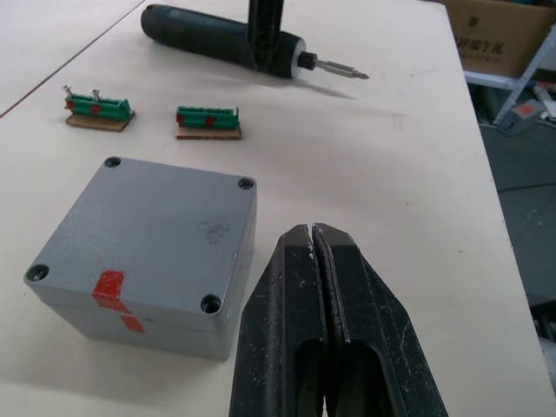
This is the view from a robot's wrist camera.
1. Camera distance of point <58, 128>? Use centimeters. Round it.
The distance from the camera to point <58, 128> is 26 centimetres.
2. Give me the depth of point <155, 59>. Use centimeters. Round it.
The range from the camera to point <155, 59> is 34 centimetres.
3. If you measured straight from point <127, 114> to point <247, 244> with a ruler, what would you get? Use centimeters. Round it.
The straight-line distance between point <127, 114> and point <247, 244> is 17 centimetres.
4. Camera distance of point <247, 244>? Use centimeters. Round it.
The depth of point <247, 244> is 16 centimetres.
